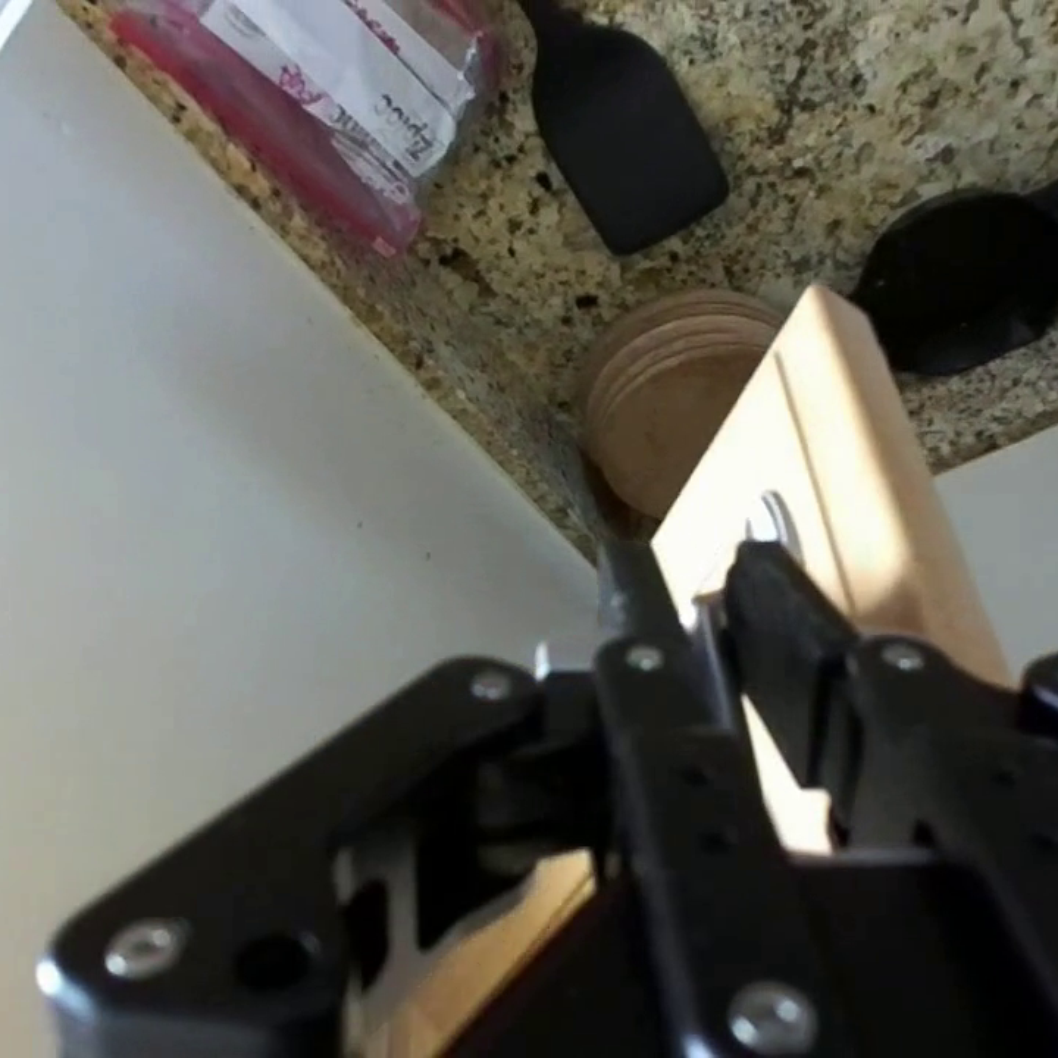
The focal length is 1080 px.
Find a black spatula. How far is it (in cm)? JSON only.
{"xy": [623, 134], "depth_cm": 70.8}
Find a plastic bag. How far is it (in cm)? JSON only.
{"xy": [343, 83], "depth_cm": 60.9}
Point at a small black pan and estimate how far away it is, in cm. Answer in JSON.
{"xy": [969, 266], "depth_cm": 77.7}
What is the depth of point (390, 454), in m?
0.669
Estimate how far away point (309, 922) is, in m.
0.088
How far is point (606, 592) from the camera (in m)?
0.155
